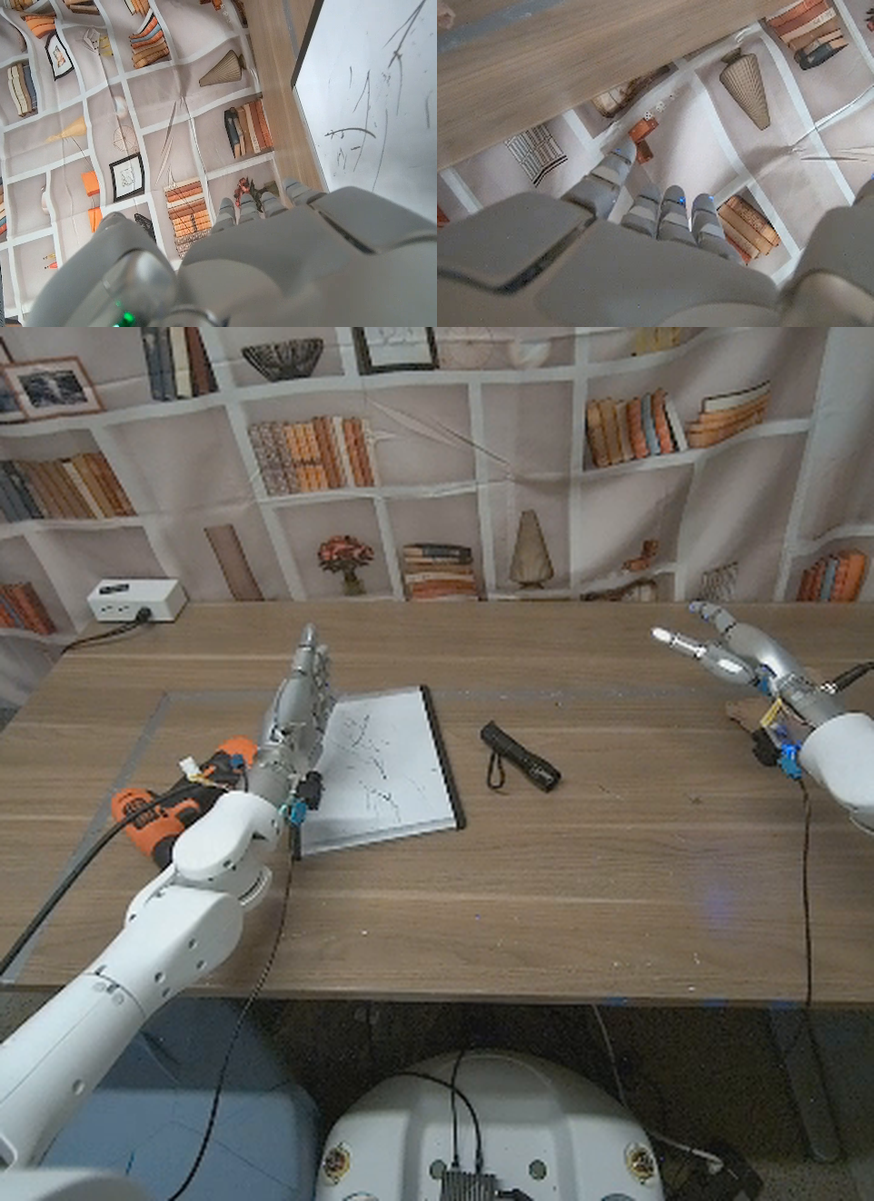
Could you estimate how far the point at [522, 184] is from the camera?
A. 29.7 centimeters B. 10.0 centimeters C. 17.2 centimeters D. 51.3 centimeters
D
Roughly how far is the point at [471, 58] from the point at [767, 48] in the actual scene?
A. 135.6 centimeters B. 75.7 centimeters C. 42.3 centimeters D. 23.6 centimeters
C
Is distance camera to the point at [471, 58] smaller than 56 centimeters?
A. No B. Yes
B
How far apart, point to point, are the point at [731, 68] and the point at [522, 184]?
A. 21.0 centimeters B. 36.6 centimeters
B
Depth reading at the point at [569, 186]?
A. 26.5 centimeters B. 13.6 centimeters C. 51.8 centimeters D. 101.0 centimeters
C
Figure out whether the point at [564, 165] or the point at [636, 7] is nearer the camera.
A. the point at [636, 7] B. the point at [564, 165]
A
